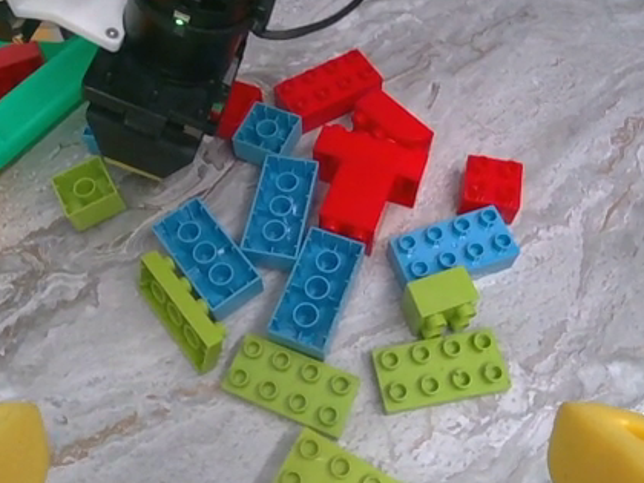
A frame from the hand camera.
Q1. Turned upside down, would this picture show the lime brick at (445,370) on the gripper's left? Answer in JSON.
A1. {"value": "yes"}

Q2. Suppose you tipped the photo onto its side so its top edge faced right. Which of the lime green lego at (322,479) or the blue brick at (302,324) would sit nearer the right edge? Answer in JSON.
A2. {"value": "the blue brick"}

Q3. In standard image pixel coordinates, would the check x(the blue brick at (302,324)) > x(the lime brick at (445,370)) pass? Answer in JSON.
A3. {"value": "no"}

